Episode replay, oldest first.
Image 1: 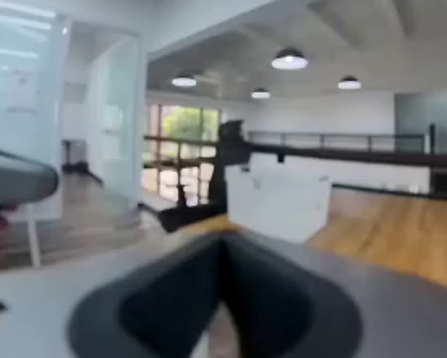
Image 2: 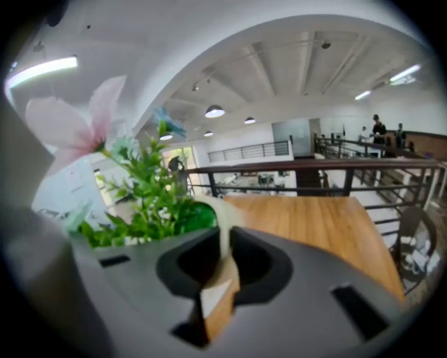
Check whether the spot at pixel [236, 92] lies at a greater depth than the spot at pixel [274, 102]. no
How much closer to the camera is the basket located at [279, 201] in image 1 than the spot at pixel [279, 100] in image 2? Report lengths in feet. 12 ft
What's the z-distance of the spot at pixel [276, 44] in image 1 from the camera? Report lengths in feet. 19 ft
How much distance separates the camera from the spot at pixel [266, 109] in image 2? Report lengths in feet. 17 ft
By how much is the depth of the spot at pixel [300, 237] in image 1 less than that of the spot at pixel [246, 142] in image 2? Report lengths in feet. 19 ft
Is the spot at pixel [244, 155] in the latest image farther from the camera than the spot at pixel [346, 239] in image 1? yes
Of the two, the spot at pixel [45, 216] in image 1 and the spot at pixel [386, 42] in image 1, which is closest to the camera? the spot at pixel [45, 216] in image 1
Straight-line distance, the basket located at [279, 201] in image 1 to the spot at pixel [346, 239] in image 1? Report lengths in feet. 1 ft
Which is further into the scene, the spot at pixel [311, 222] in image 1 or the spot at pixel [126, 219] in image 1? the spot at pixel [126, 219] in image 1
